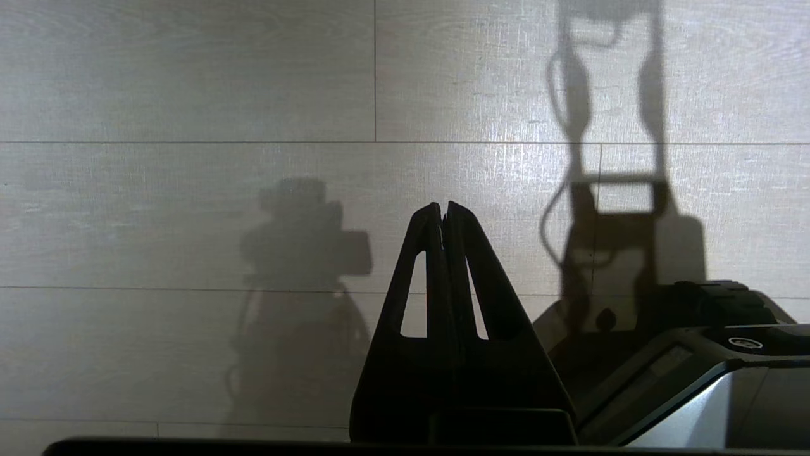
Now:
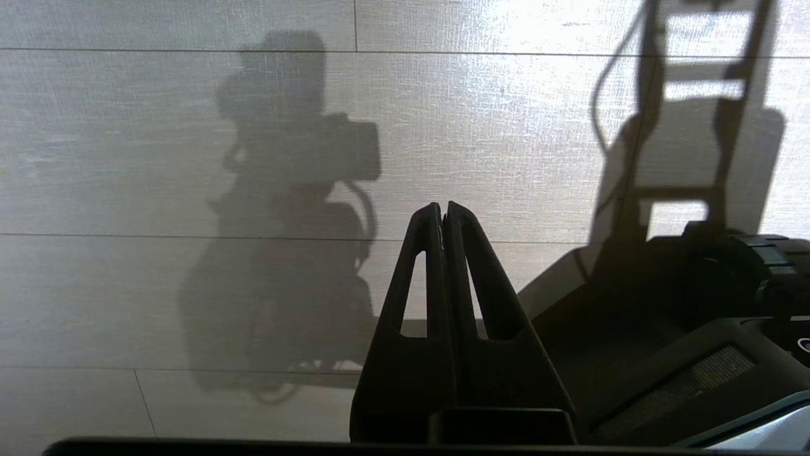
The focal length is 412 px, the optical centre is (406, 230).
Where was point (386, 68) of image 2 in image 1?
[397, 153]
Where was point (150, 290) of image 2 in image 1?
[187, 340]
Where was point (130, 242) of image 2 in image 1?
[178, 295]
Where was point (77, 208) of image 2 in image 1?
[140, 265]
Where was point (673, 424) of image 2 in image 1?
[637, 410]
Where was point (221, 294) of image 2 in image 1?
[249, 344]
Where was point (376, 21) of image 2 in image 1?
[390, 121]
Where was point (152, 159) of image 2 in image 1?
[210, 223]
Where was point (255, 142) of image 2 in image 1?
[293, 209]
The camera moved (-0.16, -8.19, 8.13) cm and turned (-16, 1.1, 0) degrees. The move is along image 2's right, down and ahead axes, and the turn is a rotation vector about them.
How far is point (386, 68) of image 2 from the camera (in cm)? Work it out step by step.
Same point in image 1: (397, 153)
Lens distortion: small
With the camera's turn undone = (397, 153) rotated by (16, -1.1, 0) degrees = (388, 24)
Parallax in y = 24 - 68 = -44 px
Pixels from centre = 24 - 230 = -206 px
Depth = (focal length * move down - pixels from centre * move ahead) / parallax = (412 * (-8.19) - (-206) * 8.13) / (-44) = (-3374.28 - (-1674.78)) / (-44) = -1699.5 / (-44) = 38.6 cm
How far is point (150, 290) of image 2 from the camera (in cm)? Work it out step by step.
Same point in image 1: (187, 340)
Lens distortion: small
With the camera's turn undone = (187, 340) rotated by (16, -1.1, 0) degrees = (184, 223)
Parallax in y = 223 - 290 = -67 px
Pixels from centre = 223 - 230 = -7 px
Depth = (focal length * move down - pixels from centre * move ahead) / parallax = (412 * (-8.19) - (-7) * 8.13) / (-67) = (-3374.28 - (-56.91)) / (-67) = -3317.37 / (-67) = 49.5 cm
